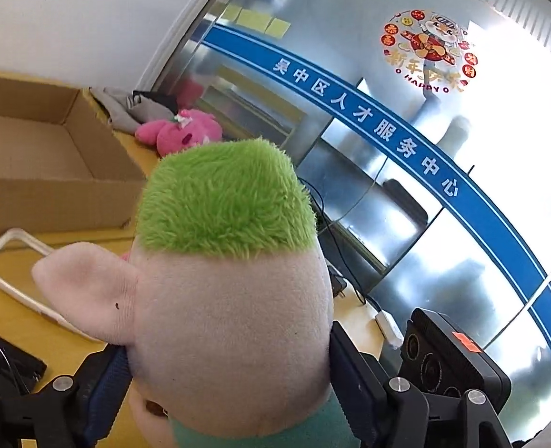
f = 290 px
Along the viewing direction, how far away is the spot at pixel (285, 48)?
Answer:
83.0 cm
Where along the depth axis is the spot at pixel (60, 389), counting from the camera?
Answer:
5.6 cm
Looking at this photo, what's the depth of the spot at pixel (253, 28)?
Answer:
87.9 cm
